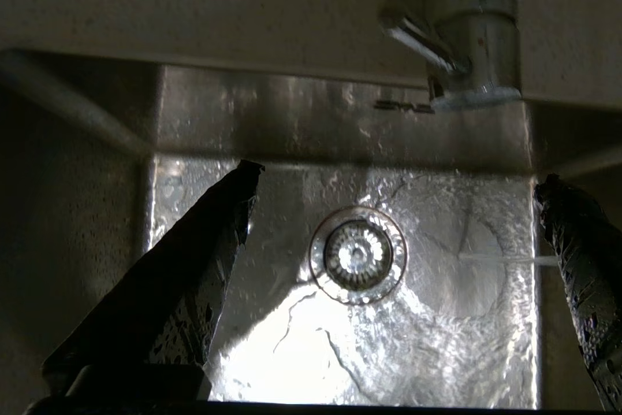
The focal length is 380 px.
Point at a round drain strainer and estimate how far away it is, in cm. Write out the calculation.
Pixel: (358, 247)
Opposite edges: (310, 255), (406, 255)
Size in pixels = 406 - 310 = 96 px
Actual size: about 11.3 cm
Depth = focal length * actual size / size in pixels = 380 * 11.3 / 96 = 44.7 cm
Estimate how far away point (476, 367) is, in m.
0.458
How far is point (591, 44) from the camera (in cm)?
27.9
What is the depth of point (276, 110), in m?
0.288
